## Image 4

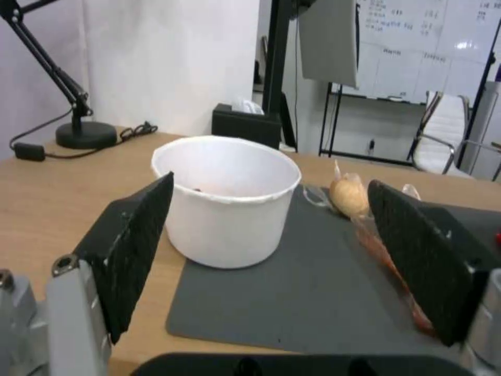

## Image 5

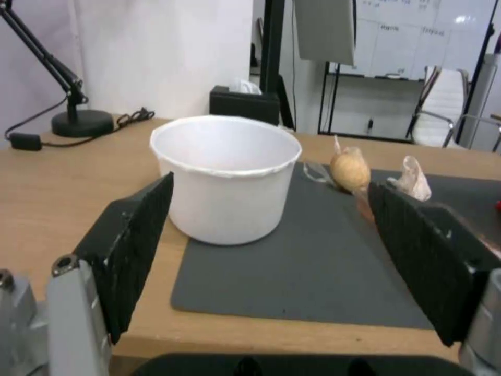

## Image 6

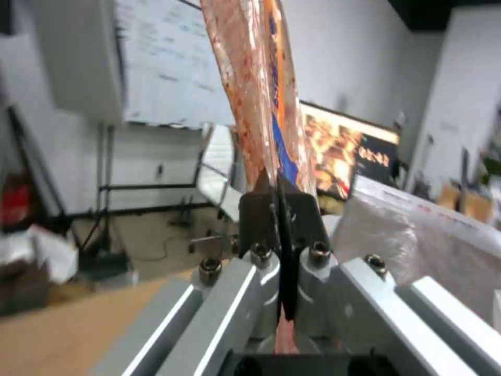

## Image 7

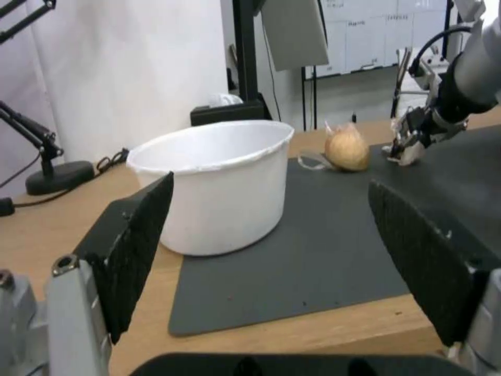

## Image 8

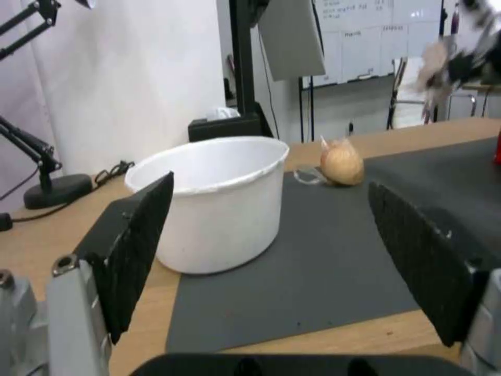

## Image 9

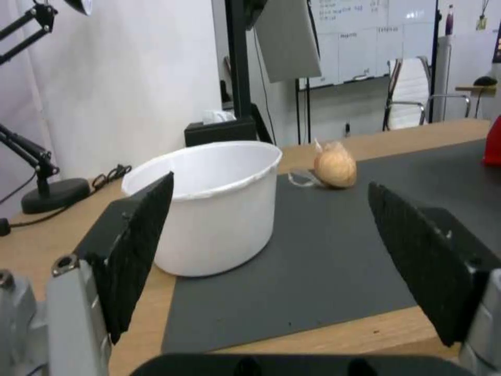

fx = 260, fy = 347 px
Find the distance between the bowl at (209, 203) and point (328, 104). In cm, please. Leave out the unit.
313.9
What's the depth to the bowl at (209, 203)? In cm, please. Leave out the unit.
27.7
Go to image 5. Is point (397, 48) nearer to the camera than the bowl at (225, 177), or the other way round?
bowl at (225, 177)
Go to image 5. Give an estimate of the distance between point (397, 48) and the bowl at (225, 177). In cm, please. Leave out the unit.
312.2
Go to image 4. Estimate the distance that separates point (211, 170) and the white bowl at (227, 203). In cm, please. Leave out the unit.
20.5
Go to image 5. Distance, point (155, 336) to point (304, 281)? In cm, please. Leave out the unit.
17.6
